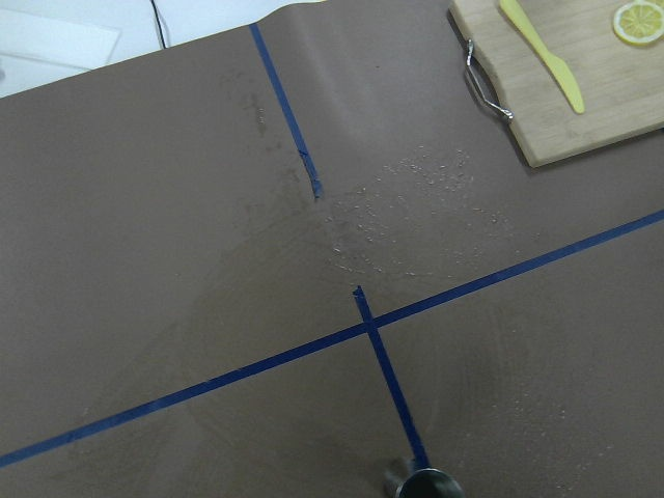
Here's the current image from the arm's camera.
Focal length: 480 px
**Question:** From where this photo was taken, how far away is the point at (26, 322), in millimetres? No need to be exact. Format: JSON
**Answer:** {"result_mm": 481}

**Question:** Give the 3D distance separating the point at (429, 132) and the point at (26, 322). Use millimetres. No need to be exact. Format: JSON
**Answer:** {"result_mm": 469}

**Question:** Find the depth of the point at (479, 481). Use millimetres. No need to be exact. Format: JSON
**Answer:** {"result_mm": 435}

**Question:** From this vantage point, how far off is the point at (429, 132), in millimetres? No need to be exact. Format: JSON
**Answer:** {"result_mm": 549}

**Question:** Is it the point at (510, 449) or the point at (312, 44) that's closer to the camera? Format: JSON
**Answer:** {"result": "point at (510, 449)"}

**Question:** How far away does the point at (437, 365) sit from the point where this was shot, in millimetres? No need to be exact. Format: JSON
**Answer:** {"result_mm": 468}

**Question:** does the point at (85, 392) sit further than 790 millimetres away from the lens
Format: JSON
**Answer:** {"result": false}

